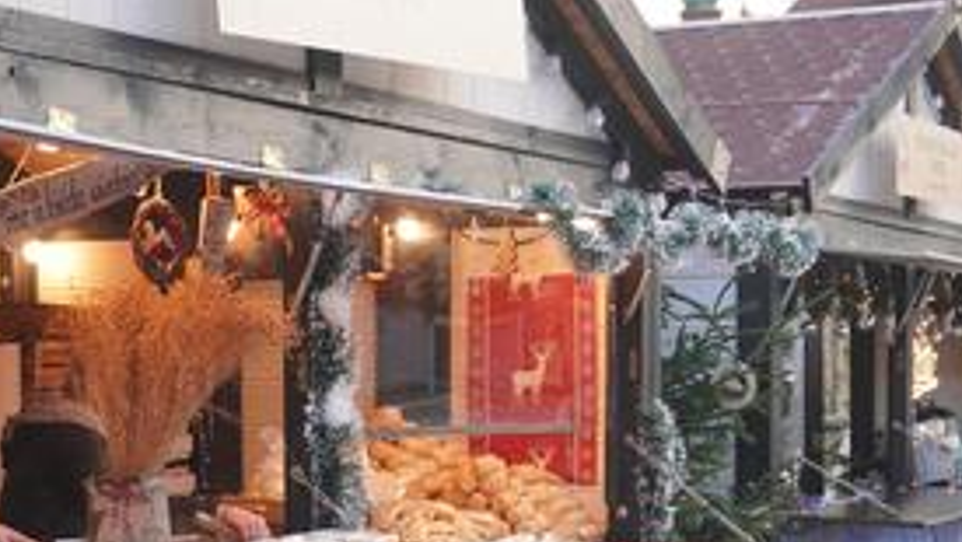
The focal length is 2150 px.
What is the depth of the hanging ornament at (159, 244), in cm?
680.5
